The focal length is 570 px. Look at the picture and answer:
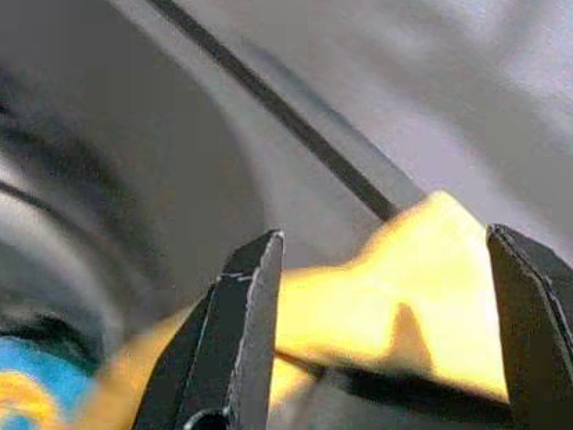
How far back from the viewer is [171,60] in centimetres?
20.6

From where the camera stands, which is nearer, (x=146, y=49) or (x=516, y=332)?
(x=516, y=332)

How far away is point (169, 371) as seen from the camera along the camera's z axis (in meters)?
0.08

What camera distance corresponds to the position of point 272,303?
9.7 centimetres

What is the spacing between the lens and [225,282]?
9.0 centimetres

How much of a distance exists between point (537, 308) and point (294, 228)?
0.317ft

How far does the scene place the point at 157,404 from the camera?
2.86 inches

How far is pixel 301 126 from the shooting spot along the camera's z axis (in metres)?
0.19

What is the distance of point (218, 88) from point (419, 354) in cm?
11.5

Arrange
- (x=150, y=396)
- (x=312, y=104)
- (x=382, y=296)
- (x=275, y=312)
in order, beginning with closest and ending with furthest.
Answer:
1. (x=150, y=396)
2. (x=275, y=312)
3. (x=382, y=296)
4. (x=312, y=104)

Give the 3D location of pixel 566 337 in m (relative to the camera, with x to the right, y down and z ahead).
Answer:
(0.038, 0.017, 0.075)

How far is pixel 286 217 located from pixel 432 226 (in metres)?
0.04

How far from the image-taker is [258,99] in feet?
0.65

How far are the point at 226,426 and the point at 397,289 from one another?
0.09 metres

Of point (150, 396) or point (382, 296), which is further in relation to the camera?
point (382, 296)

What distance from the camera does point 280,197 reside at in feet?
0.59

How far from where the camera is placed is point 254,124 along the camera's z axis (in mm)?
192

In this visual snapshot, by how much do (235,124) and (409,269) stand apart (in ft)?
0.26

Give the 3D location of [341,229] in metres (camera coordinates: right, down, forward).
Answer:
(0.017, 0.004, 0.172)

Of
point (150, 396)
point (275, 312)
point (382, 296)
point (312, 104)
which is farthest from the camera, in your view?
point (312, 104)

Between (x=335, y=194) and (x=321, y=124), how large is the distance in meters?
0.03

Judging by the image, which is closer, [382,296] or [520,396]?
[520,396]

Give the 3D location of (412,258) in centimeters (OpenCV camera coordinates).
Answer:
(3.6, 1.2, 16.0)
